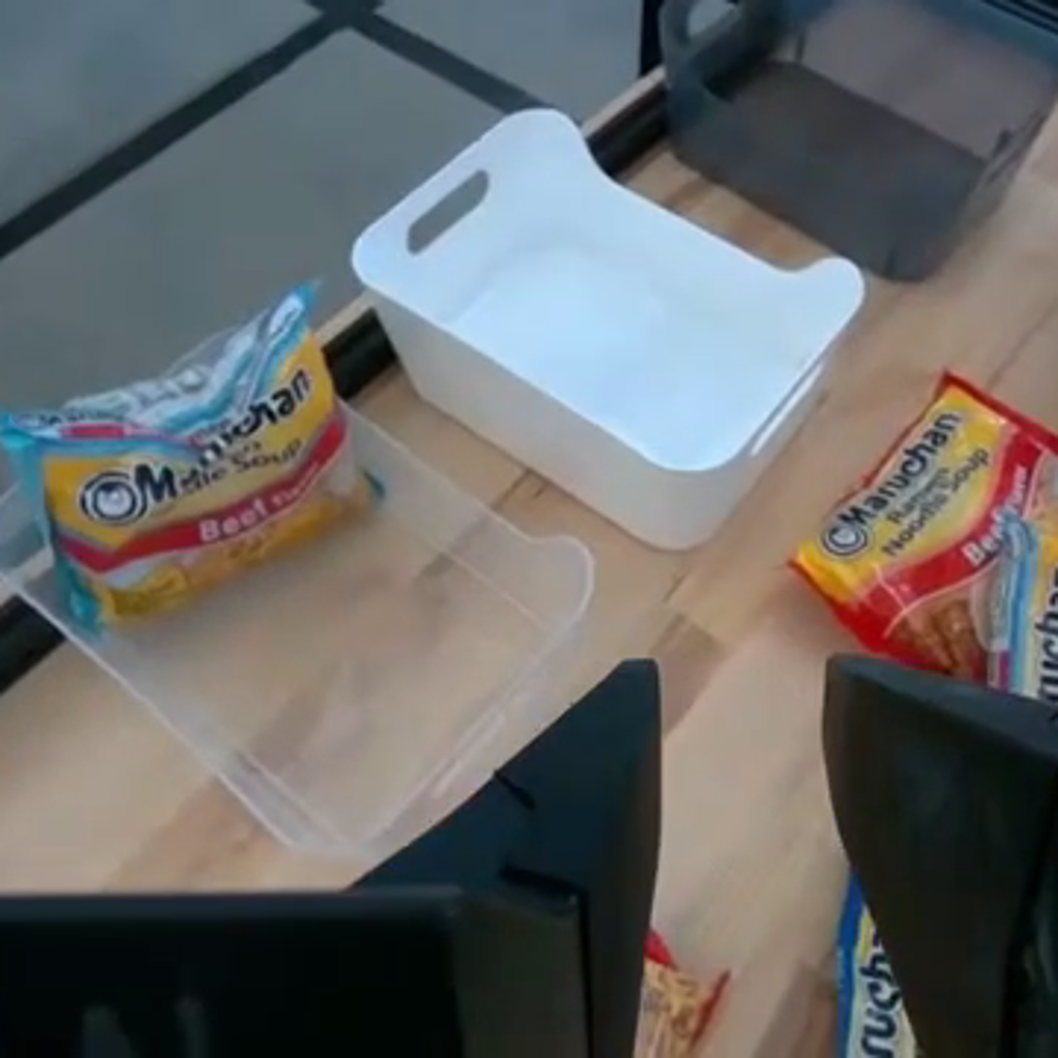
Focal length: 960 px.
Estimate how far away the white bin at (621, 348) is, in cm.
47.7
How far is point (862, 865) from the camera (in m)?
0.093
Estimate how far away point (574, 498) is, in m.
0.452
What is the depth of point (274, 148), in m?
1.723
